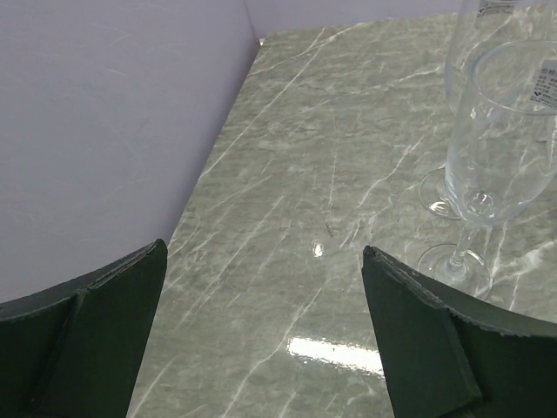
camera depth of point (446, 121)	429 mm
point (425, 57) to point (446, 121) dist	144 mm
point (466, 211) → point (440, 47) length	413 mm
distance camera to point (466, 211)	210 mm
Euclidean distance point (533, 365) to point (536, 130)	149 mm
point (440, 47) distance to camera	513 mm
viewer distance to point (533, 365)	51 mm
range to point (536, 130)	158 mm
